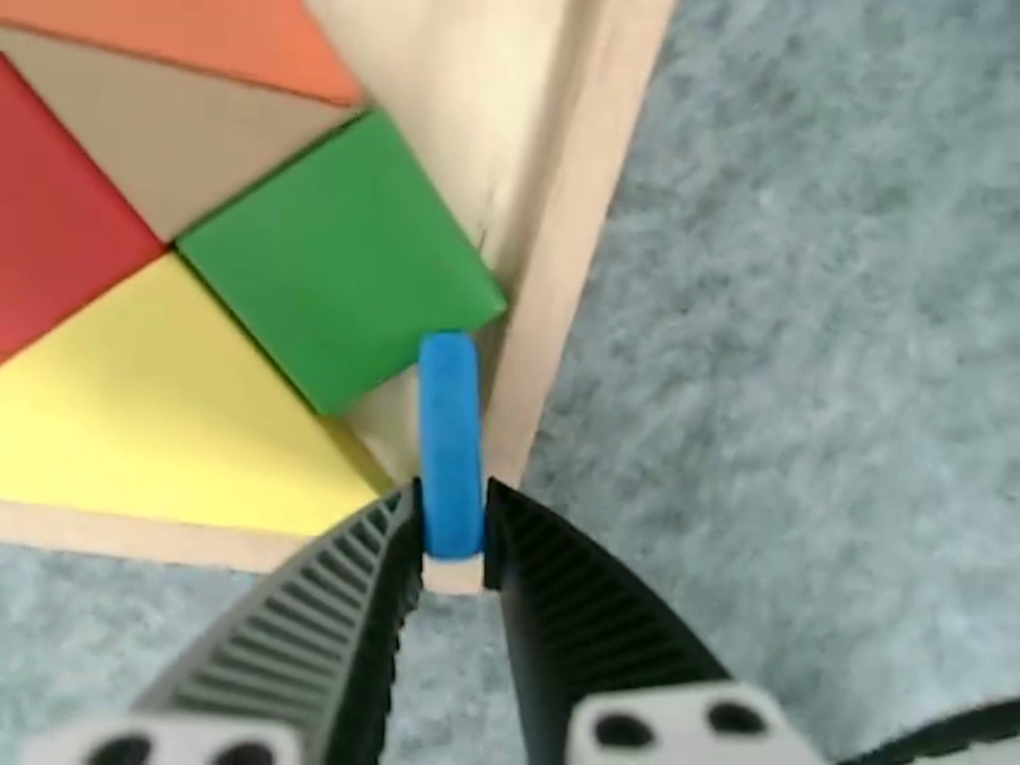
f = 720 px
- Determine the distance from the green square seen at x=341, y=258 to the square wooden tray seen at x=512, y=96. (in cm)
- 3.0 cm
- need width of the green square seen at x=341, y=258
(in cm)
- 3.2 cm
